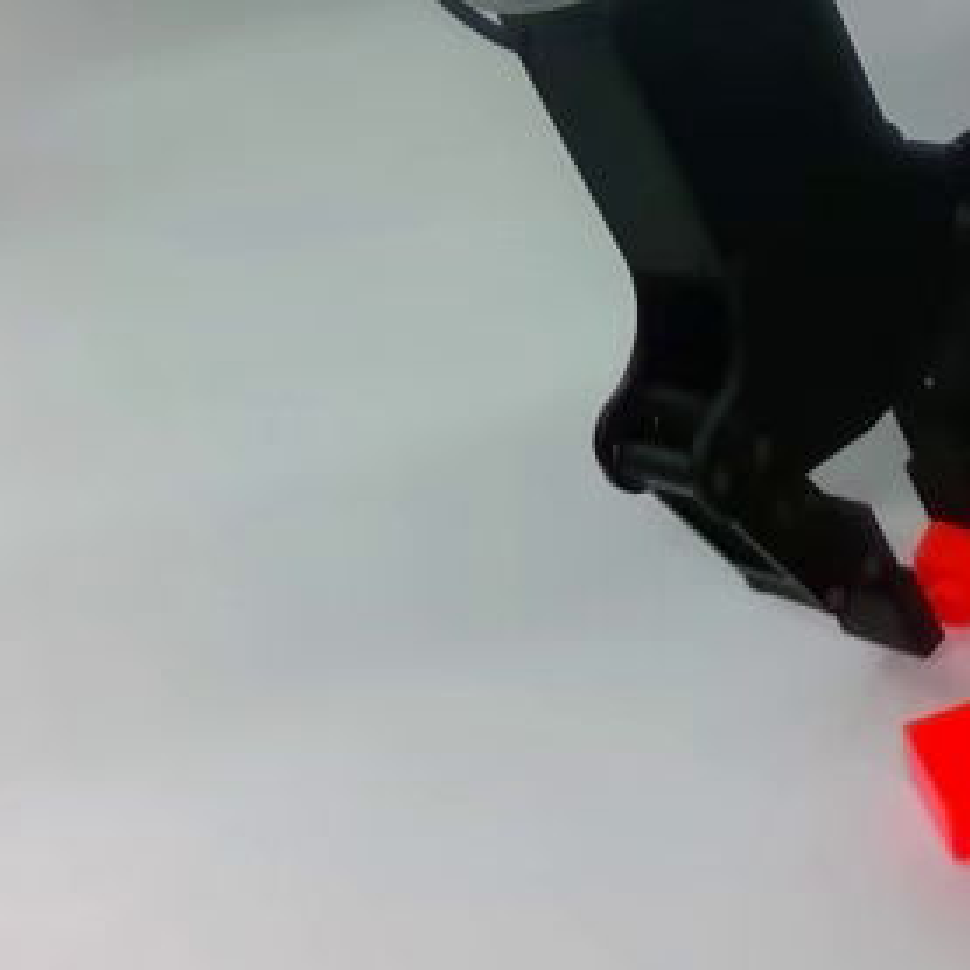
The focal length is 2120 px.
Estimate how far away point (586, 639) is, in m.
0.410
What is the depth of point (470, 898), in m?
0.373
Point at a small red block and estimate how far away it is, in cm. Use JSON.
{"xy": [961, 572], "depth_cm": 38.5}
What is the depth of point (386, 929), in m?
0.373
